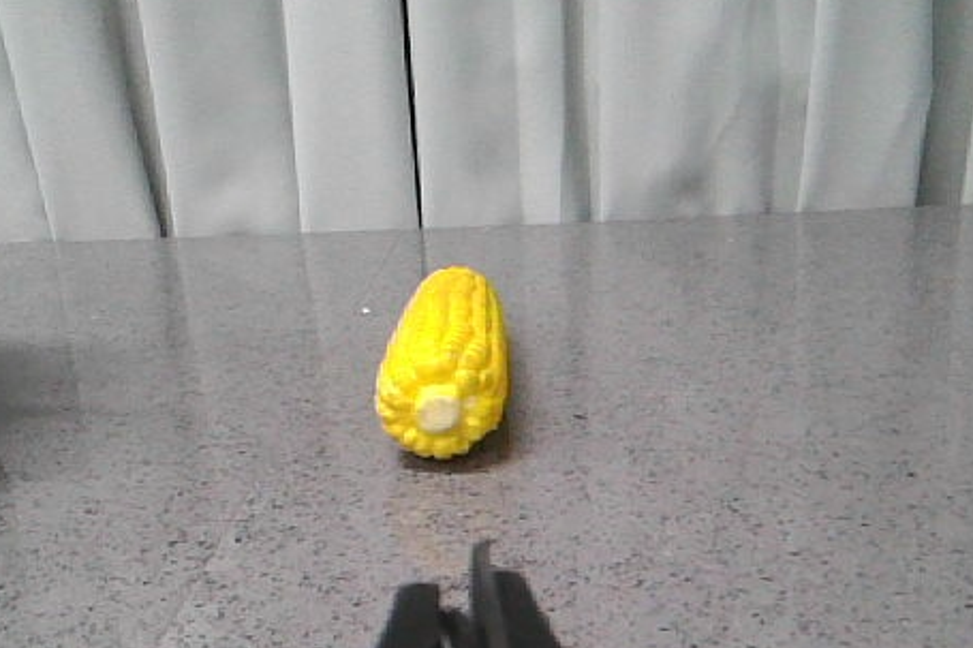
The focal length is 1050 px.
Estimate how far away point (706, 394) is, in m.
0.450
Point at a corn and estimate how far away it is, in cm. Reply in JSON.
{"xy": [443, 373], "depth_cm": 38.2}
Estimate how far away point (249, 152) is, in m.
0.780
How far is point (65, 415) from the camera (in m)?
0.472
